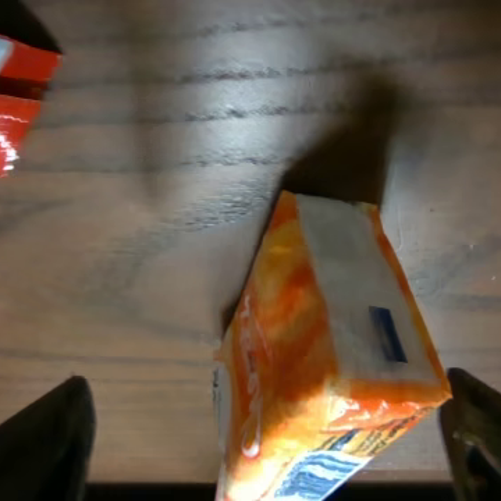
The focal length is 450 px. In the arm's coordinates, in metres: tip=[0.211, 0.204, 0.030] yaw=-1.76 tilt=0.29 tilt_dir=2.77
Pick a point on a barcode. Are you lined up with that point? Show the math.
Barcode: pixel (323, 468)
Spot straight below the gripper: (257, 414)
Offset right in the image ≈ 0.014 m
Offset up in the image ≈ -0.005 m
Image right, in the arm's axes = (cos(yaw), sin(yaw)) = (cos(-1.76), sin(-1.76)) = (-0.188, -0.982)
Image up, in the arm's axes = (-sin(yaw), cos(yaw)) = (0.982, -0.188)
Move = offset right × image right + offset up × image up = 0.014 × (-0.188, -0.982) + (-0.005) × (0.982, -0.188) = (-0.008, -0.013) m
Goal = tip + move = (0.211, 0.204) + (-0.008, -0.013) = (0.203, 0.191) m
Length of the move = √((-0.008)² + (-0.013)²) = 0.015 m
Lined up (within 0.02 m)? 0.015 < 0.02, so yes
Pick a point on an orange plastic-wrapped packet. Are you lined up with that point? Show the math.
Orange plastic-wrapped packet: pixel (329, 377)
Spot straight below the gripper: (257, 414)
Offset right in the image ≈ 0.012 m
Offset up in the image ≈ 0.026 m
Image right, in the arm's axes = (cos(yaw), sin(yaw)) = (cos(-1.76), sin(-1.76)) = (-0.188, -0.982)
Image up, in the arm's axes = (-sin(yaw), cos(yaw)) = (0.982, -0.188)
Move = offset right × image right + offset up × image up = 0.012 × (-0.188, -0.982) + 0.026 × (0.982, -0.188) = (0.023, -0.017) m
Goal = tip + move = (0.211, 0.204) + (0.023, -0.017) = (0.234, 0.187) m
Length of the move = √(0.023² + (-0.017)²) = 0.029 m
Lined up (within 0.02 m)? 0.029 ≥ 0.02, so no
